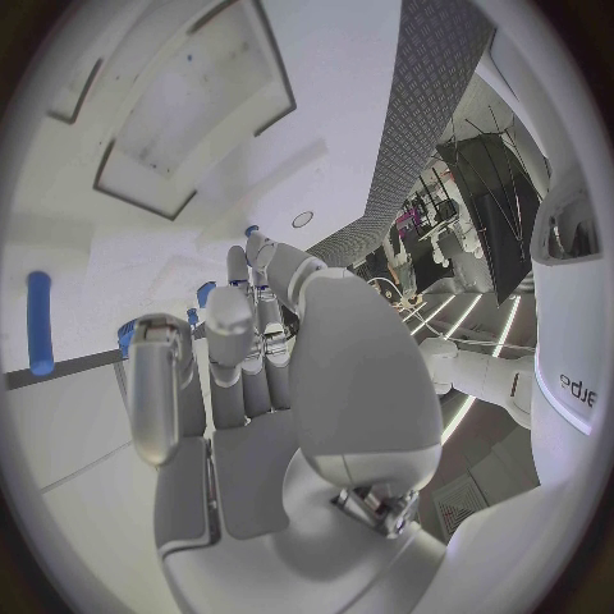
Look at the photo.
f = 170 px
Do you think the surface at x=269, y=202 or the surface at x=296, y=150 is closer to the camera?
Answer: The surface at x=296, y=150.
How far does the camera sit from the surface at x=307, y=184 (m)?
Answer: 0.119 m.
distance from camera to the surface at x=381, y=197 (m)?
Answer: 0.208 m.
